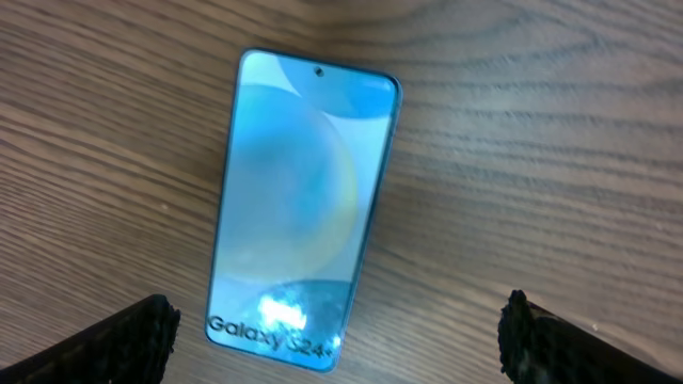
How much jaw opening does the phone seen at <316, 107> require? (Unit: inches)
approximately 2.9 in
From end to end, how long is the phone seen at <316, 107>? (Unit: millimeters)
approximately 155 mm
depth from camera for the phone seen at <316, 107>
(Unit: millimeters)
approximately 156 mm
